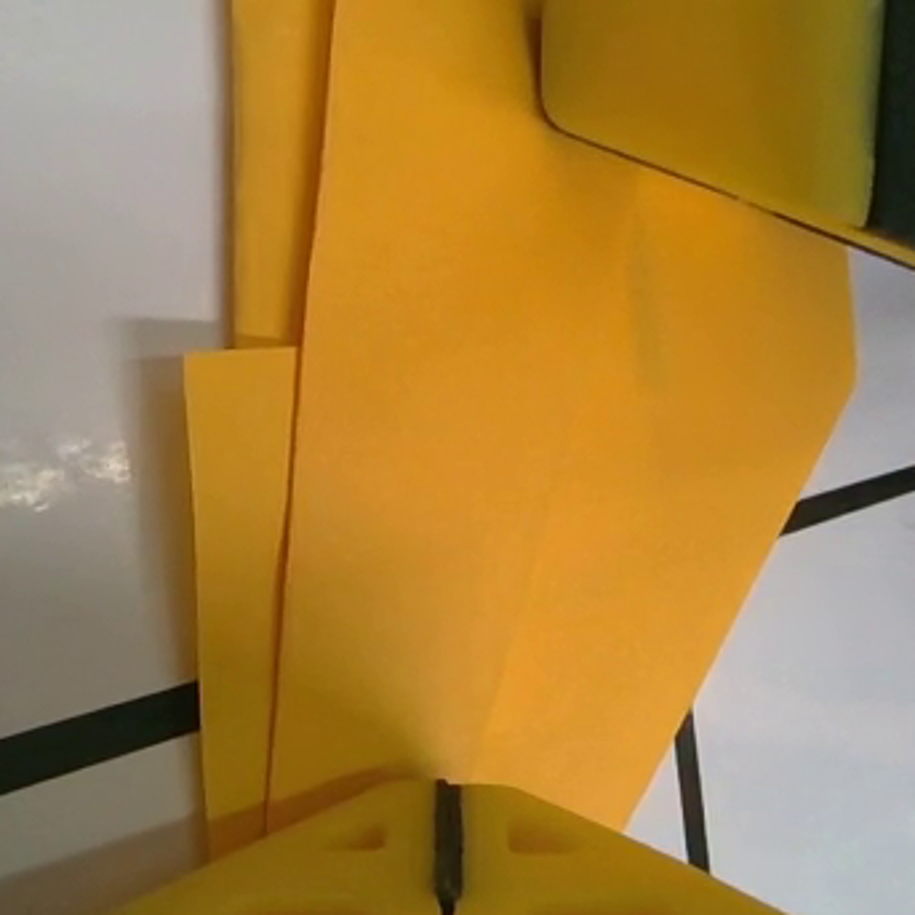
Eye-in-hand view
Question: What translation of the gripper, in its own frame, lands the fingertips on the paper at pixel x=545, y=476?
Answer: Right: 0.010 m, up: 0.023 m, forward: 0.026 m.

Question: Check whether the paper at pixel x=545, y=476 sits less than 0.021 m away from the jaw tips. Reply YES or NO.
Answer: NO.

